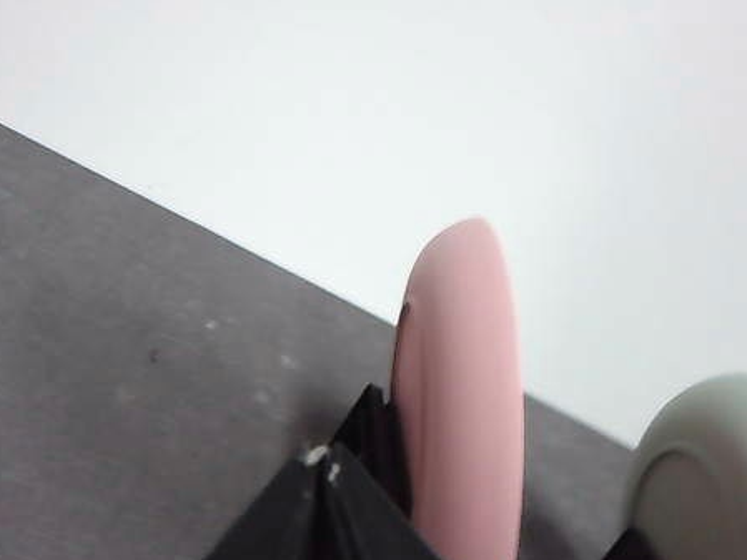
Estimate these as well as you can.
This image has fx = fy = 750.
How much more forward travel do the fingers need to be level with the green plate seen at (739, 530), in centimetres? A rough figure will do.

16

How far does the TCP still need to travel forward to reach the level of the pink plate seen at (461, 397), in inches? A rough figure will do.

5

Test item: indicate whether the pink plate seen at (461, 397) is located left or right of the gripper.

right

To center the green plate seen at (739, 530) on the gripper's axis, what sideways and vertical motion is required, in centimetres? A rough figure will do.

right by 18 / down by 14

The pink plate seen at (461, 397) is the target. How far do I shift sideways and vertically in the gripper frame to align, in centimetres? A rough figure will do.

right by 5 / down by 6

